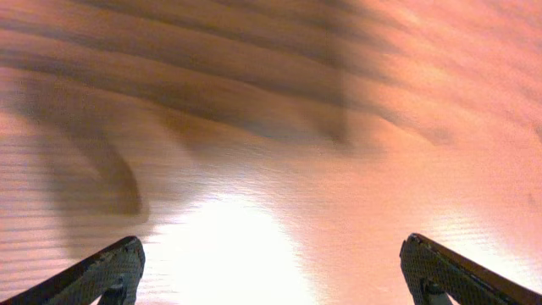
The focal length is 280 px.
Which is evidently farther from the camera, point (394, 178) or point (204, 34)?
point (394, 178)

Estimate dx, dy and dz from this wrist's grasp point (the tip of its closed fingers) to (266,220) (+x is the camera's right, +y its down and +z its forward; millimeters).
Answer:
(-2, -3, 30)

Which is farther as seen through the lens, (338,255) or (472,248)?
(472,248)

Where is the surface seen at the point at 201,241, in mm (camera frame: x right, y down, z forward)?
(-31, 38, 119)

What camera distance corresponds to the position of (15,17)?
8.5cm

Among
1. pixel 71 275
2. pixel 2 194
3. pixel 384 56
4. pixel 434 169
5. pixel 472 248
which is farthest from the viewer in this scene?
pixel 472 248

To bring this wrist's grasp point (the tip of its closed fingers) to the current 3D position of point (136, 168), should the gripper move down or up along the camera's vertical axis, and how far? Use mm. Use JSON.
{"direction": "up", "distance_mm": 28}

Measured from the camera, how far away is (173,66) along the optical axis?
0.329 ft

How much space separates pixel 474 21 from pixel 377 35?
0.180ft

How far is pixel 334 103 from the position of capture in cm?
12.1

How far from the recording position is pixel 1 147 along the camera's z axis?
92mm

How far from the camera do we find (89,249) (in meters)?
0.107

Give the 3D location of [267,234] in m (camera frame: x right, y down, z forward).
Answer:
(-0.003, 0.037, 0.127)

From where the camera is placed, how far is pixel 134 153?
10.3 centimetres

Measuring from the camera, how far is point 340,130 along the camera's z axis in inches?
4.92

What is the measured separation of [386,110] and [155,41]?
0.336 ft

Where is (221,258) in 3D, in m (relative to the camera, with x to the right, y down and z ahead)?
(-0.023, 0.048, 0.123)

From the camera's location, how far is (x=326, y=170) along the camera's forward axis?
0.419 feet

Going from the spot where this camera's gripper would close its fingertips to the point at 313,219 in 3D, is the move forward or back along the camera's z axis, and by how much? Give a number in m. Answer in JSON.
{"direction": "forward", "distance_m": 0.037}

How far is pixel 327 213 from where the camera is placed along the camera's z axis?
0.437 feet

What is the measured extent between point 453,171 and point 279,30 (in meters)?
0.120

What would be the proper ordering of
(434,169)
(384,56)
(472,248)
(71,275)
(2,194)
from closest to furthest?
(71,275), (2,194), (384,56), (434,169), (472,248)

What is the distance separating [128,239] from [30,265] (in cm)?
4.8

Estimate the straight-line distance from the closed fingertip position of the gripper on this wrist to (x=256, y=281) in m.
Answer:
0.046

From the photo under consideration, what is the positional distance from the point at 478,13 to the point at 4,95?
198 millimetres

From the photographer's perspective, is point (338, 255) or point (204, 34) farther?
point (338, 255)

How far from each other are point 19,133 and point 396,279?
187mm
